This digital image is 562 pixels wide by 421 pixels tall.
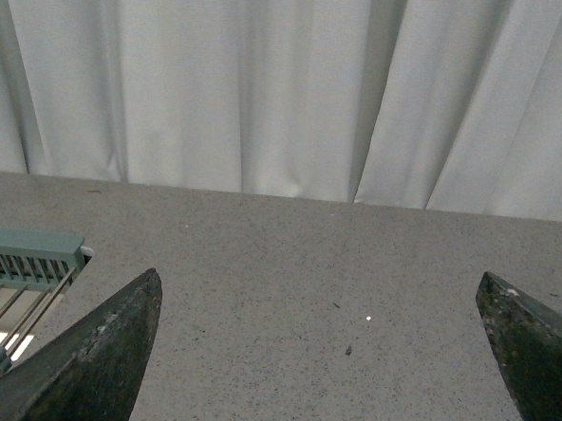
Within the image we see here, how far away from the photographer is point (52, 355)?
0.219 feet

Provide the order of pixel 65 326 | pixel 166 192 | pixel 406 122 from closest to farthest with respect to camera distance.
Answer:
pixel 65 326 < pixel 406 122 < pixel 166 192

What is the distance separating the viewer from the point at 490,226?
2.057ft

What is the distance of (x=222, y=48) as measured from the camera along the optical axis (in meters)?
0.544

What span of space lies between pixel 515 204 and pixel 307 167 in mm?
366

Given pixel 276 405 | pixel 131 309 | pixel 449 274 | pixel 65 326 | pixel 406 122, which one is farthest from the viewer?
pixel 406 122

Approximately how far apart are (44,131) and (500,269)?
0.746 meters

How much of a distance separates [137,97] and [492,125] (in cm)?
54.5

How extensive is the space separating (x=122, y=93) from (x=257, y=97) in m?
0.213

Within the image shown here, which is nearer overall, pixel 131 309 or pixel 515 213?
pixel 131 309

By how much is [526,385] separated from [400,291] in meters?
0.423

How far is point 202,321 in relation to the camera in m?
0.427

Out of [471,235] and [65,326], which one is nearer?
[65,326]

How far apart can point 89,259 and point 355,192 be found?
1.420 ft

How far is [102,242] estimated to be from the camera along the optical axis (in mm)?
536

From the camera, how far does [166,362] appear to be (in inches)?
14.99

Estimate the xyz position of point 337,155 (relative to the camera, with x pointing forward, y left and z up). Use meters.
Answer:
(0.620, -0.092, 0.090)

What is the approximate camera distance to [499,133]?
56.6cm

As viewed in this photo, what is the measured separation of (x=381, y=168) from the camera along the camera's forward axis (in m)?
0.624

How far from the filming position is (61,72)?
1.899 ft

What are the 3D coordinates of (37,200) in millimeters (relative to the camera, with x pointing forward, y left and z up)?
(608, 393, 16)

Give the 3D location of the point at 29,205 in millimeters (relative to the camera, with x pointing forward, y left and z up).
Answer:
(598, 399, 8)

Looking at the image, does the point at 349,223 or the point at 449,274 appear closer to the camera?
the point at 449,274
